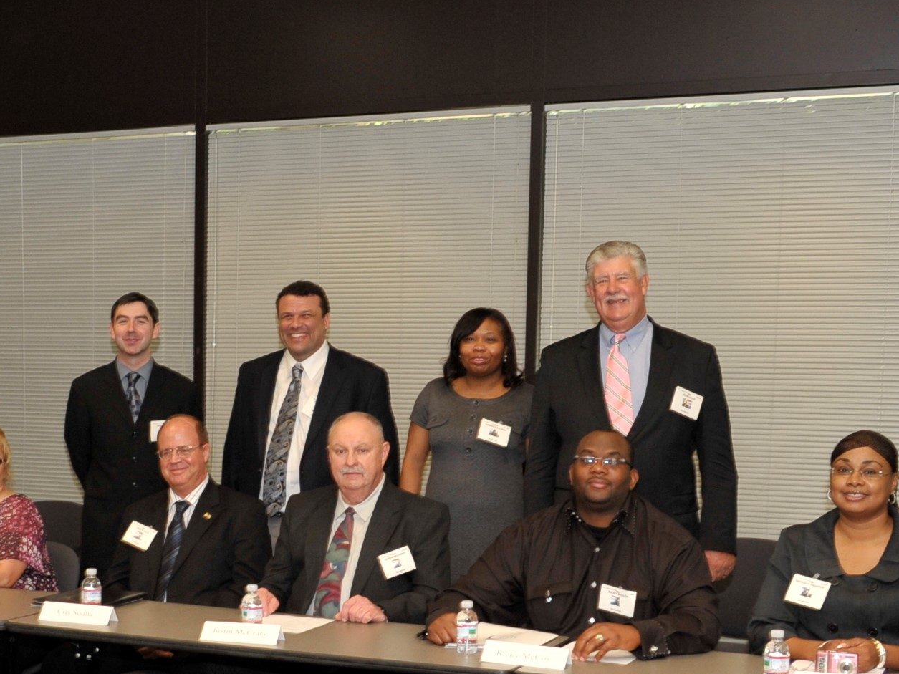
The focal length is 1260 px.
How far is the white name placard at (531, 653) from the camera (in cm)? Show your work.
Edges: (481, 652), (571, 659)
True size: about 23.4 cm
Apparent size = sqrt((571 - 481)^2 + (659 - 652)^2) = 90 px
Distance from the camera = focal length * true size / apparent size = 1260 * 23.4 / 90 = 327.6 cm
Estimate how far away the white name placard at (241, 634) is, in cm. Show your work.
Edges: (201, 630), (283, 636)
True size: about 22.6 cm
Apparent size = sqrt((283 - 201)^2 + (636 - 630)^2) = 82 px
Distance from the camera = focal length * true size / apparent size = 1260 * 22.6 / 82 = 347.3 cm
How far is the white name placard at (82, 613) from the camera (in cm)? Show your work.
Edges: (39, 611), (116, 617)
True size: about 22.7 cm
Apparent size = sqrt((116 - 39)^2 + (617 - 611)^2) = 77 px
Distance from the camera = focal length * true size / apparent size = 1260 * 22.7 / 77 = 371.5 cm
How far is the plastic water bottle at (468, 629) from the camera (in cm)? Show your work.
Edges: (467, 599), (466, 652)
True size: about 14.4 cm
Apparent size = sqrt((467 - 466)^2 + (652 - 599)^2) = 53 px
Distance from the camera = focal length * true size / apparent size = 1260 * 14.4 / 53 = 342.3 cm
